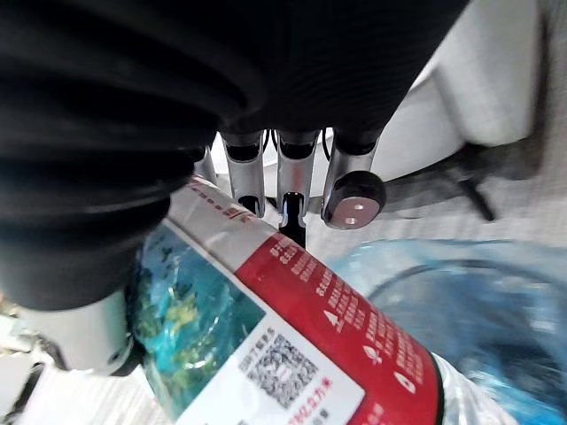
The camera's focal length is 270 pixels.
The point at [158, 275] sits eight centimetres from the camera.
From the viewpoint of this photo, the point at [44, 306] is six centimetres away.
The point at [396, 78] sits six centimetres from the camera.
